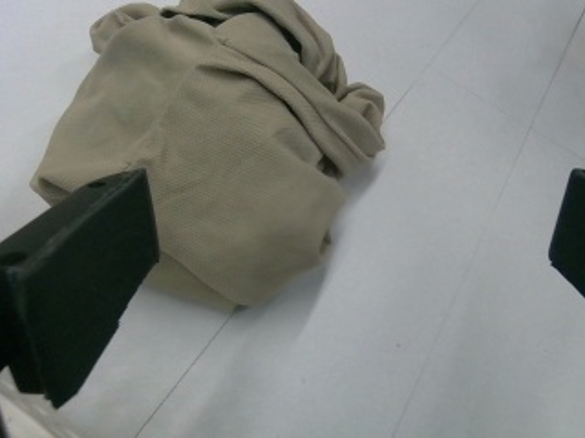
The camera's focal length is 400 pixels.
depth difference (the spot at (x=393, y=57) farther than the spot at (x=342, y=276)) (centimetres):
9
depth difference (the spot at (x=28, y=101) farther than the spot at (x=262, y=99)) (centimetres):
8
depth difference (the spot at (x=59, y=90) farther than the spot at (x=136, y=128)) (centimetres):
8
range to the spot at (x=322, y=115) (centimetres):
18
